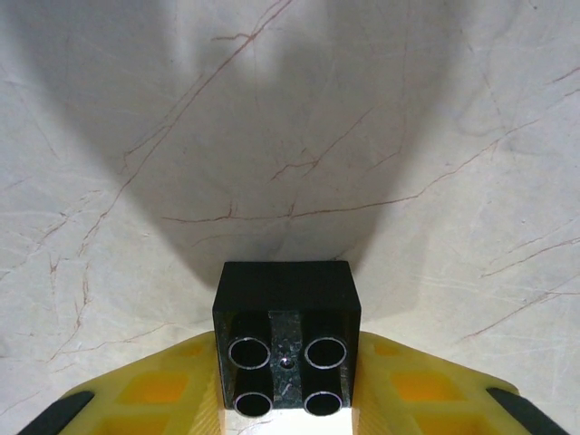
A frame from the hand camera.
From the look of it, the black brick @ (285,313) is 7.6 centimetres from the camera.
Looking through the camera, point (277,198) is about 8.5 centimetres away.
The segment joining point (230,46) and the black brick @ (285,313) has a length of 5.6 centimetres.
The camera is separated from point (102,21) by 6.9 centimetres.
Measured in 3D, the distance from point (277,198) to point (29,150) is 5.7 centimetres.
